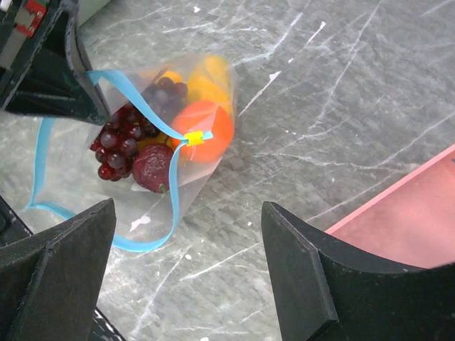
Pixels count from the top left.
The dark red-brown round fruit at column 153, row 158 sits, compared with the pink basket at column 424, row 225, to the left in the photo.
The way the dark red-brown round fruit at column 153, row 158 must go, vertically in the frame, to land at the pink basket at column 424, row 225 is down.
